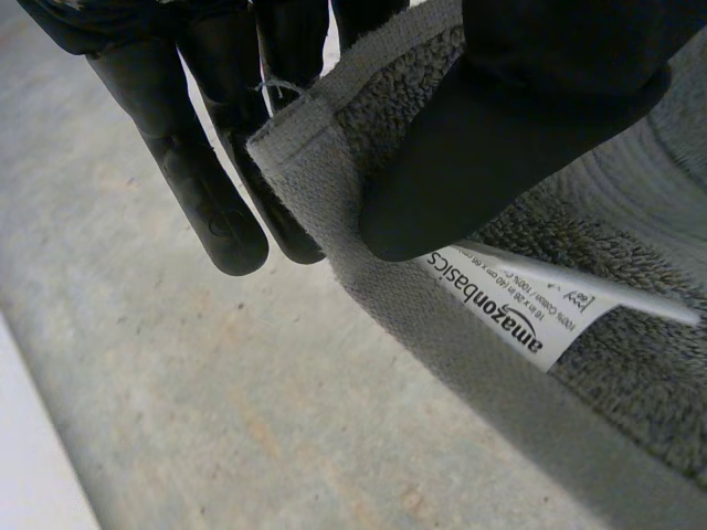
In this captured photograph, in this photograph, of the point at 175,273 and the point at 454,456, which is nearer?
the point at 454,456

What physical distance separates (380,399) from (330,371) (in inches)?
2.83

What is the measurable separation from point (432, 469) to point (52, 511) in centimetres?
50.4

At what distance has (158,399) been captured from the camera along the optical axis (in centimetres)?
58.5

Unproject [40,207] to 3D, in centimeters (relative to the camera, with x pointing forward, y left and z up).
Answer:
(73.0, 53.4, 10.5)

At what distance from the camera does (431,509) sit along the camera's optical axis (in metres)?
0.487

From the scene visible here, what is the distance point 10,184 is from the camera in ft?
2.489

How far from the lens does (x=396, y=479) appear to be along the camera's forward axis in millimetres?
502

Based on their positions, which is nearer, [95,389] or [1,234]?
[95,389]

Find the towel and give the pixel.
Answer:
(620,330)

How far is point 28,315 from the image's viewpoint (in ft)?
2.206

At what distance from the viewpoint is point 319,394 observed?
21.56 inches

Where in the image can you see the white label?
[519,304]

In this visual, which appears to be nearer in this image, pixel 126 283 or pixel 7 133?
pixel 126 283

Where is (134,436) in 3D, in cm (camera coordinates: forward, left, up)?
(57.6, 29.5, -22.5)

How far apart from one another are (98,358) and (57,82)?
555 mm

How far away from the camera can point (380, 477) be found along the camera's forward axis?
1.657 feet

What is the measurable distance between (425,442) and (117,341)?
0.453m

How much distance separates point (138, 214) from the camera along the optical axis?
2.246ft
